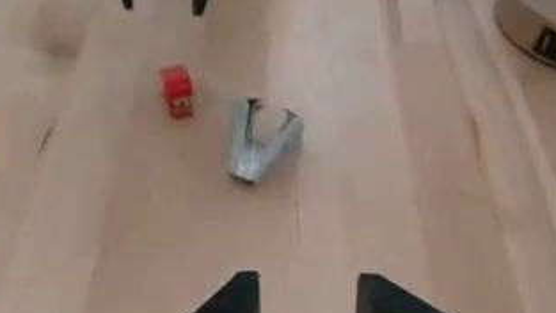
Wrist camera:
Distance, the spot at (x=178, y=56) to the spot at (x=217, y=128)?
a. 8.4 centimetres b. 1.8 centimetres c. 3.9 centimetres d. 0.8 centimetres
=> a
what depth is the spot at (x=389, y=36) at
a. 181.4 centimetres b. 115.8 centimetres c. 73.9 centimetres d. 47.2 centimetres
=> d
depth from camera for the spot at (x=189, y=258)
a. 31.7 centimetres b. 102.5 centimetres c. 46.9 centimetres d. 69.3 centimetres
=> a
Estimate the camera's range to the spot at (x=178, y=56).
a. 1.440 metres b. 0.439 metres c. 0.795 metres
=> b
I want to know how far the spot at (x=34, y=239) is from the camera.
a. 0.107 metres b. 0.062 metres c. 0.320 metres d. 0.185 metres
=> c
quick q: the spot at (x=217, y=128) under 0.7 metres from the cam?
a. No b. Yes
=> b
